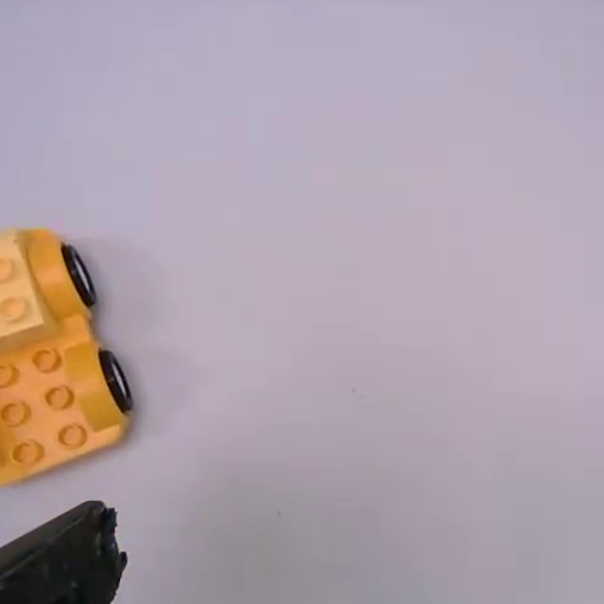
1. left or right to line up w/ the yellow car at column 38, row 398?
left
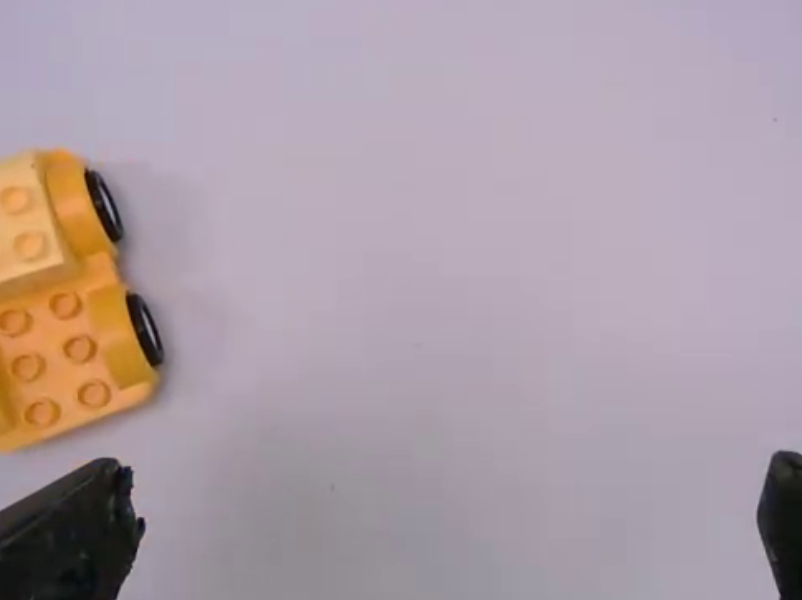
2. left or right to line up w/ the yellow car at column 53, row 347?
left
